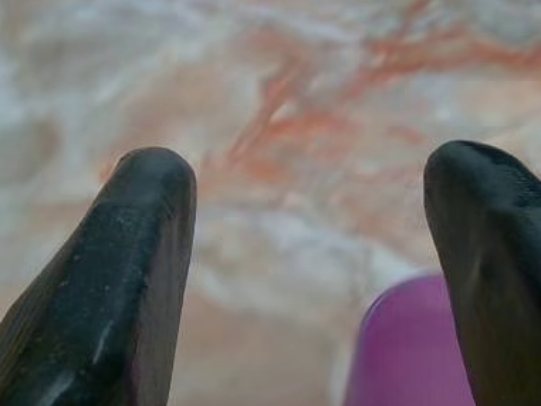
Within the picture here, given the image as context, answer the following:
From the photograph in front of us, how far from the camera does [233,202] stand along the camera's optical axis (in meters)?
0.31

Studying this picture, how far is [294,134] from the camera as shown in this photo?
0.37 metres

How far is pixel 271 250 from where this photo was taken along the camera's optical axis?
290 mm

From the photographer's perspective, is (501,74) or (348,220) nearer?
(348,220)

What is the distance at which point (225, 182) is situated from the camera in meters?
0.32

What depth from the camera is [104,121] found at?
13.91 inches

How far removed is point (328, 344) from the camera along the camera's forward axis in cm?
25.3

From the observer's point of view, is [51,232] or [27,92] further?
[27,92]

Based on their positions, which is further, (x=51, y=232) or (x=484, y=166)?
(x=51, y=232)

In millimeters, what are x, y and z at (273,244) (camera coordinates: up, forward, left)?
(-21, 293, -1)

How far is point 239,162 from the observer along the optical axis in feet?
1.11

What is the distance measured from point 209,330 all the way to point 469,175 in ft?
0.59

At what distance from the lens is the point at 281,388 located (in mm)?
234

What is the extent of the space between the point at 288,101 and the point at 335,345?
201 mm

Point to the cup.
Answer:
(419,396)

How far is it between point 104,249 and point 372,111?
0.36m

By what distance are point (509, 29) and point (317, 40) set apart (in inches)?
8.83

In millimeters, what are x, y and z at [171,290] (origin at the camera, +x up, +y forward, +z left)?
(-12, 79, 13)
